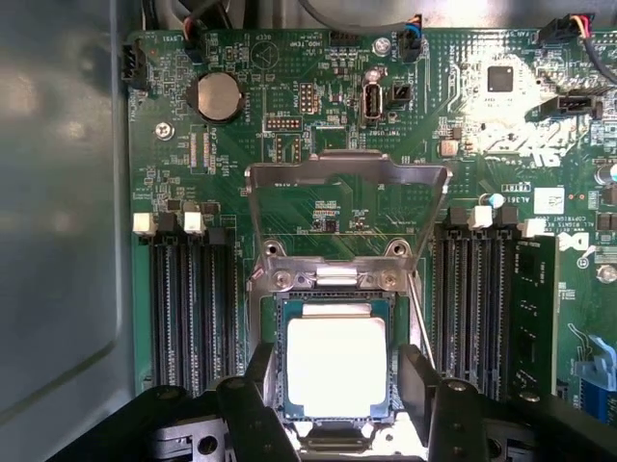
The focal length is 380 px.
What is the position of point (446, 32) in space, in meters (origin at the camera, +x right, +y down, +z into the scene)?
(0.061, -0.089, 0.164)

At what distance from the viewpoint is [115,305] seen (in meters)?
0.162

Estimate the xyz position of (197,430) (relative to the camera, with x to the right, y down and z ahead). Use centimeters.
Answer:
(-2.6, 4.6, 8.9)

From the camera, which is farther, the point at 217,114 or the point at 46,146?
the point at 217,114

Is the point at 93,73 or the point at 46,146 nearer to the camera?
the point at 46,146

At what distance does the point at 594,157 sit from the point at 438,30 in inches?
3.50

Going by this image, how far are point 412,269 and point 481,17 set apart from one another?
123 mm

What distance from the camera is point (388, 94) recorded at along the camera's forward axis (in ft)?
0.525

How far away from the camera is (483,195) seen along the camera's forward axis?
0.548ft

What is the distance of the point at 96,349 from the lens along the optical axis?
148 millimetres

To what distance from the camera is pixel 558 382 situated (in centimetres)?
16.2

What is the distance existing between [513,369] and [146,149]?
18.8 cm

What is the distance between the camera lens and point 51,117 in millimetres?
122

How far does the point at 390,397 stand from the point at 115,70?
184 mm

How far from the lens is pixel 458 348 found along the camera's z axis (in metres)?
0.167

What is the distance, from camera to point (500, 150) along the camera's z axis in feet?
0.544

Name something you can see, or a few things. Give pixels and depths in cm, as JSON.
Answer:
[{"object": "socket", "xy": [333, 278], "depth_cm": 16.3}]

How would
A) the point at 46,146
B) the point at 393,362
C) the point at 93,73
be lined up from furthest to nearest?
the point at 393,362 > the point at 93,73 > the point at 46,146
